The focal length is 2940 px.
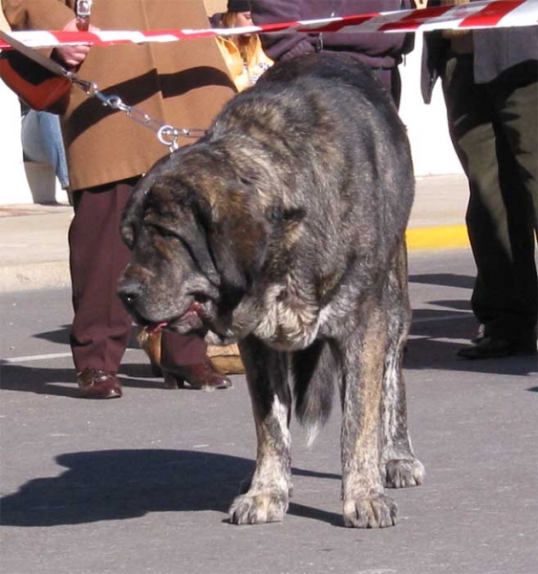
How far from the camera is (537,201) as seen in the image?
13312mm

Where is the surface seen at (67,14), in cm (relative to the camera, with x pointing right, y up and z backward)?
(-87, 118, -1274)

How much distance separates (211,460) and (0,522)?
5.06 feet

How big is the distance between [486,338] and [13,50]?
2830 mm

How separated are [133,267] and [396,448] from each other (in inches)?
76.4

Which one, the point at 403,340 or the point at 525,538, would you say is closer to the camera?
the point at 525,538

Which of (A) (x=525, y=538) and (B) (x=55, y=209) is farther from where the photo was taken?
(B) (x=55, y=209)

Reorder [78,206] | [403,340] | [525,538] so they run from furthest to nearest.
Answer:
1. [78,206]
2. [403,340]
3. [525,538]

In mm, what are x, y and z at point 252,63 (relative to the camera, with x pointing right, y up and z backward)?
(-99, 1354, -17823)

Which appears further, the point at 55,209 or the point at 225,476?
the point at 55,209

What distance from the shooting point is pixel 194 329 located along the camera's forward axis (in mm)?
8271

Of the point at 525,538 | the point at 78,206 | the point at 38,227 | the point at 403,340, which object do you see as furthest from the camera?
the point at 38,227

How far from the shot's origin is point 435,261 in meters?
21.4

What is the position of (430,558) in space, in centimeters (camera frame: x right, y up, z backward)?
(45, -75, -815)

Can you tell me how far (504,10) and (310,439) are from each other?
3976 millimetres

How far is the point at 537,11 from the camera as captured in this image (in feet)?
42.8

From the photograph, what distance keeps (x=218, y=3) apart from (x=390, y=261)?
1839 centimetres

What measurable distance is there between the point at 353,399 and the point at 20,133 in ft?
59.9

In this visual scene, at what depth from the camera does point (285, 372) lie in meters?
9.25

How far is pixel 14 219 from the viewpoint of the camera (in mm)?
24922

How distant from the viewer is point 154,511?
9.32 m

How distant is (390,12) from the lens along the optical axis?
1356 cm

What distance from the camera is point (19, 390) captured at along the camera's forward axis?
13.4 meters
